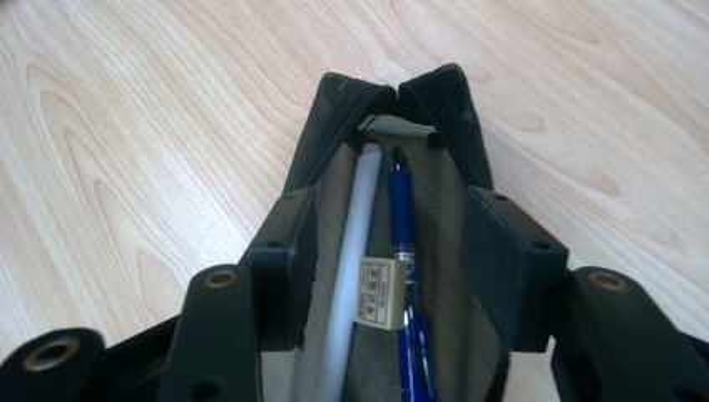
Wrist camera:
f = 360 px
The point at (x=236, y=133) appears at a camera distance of 9 in.
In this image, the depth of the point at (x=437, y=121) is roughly 5 in.
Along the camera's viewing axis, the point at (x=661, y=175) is 7 in out.
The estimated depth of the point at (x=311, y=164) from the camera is 5 in.
